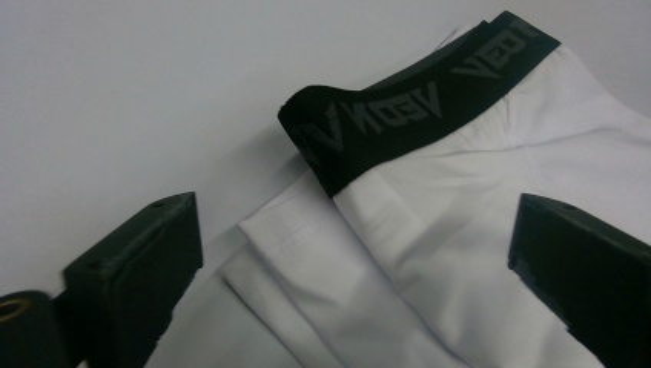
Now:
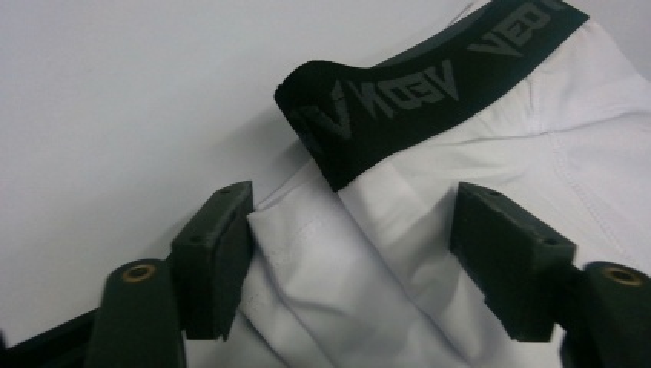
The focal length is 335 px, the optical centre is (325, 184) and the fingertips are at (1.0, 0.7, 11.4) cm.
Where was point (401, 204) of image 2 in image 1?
[388, 207]
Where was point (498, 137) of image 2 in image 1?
[477, 150]
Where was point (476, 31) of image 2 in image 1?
[459, 55]
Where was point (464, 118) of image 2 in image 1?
[446, 134]
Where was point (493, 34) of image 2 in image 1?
[474, 58]
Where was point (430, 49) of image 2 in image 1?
[417, 72]
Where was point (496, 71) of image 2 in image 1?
[476, 91]
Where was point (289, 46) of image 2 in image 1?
[291, 70]
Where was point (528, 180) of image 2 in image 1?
[504, 188]
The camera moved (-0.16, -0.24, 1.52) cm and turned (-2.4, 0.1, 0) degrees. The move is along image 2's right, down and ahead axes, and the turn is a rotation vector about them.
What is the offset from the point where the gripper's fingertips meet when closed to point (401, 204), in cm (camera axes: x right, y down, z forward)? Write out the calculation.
Match in image 1: (388, 207)
Lens distortion: small
Without the rotation = (388, 207) rotated by (2.4, -0.1, 0) degrees = (387, 193)
Disparity in x = 387 - 401 = -14 px
Pixels from centre = 387 - 325 = 62 px
Depth = (focal length * move right - pixels from centre * move ahead) / disparity = (335 * (-0.16) - 62 * 1.52) / (-14) = (-53.6 - 94.24) / (-14) = -147.84 / (-14) = 10.6 cm
Right of the camera = (x - centre x) * depth / focal length = (401 - 325) * 10.6 / 335 = 2.4 cm
Down from the camera = (y - centre y) * depth / focal length = (204 - 184) * 10.6 / 335 = 0.6 cm
From the fingertips = (right, down, depth) - fingertips = (2.4, 0.6, 10.6) - (1.0, 0.7, 11.4) = (1.4, -0.1, -0.8) cm
Would closing now pinch that exact spot? yes
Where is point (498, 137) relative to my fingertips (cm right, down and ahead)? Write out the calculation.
Match in image 1: (477, 150)
Lens distortion: small
Without the rotation = (477, 150) rotated by (2.4, -0.1, 0) degrees = (477, 136)
Disparity in x = 477 - 498 = -21 px
Pixels from centre = 477 - 325 = 152 px
Depth = (focal length * move right - pixels from centre * move ahead) / disparity = (335 * (-0.16) - 152 * 1.52) / (-21) = (-53.6 - 231.04) / (-21) = -284.64 / (-21) = 13.6 cm
Right of the camera = (x - centre x) * depth / focal length = (498 - 325) * 13.6 / 335 = 7.0 cm
Down from the camera = (y - centre y) * depth / focal length = (137 - 184) * 13.6 / 335 = -1.9 cm
From the fingertips = (right, down, depth) - fingertips = (7.0, -1.9, 13.6) - (1.0, 0.7, 11.4) = (6.0, -2.6, 2.2) cm
Would closing now pinch that exact spot? no
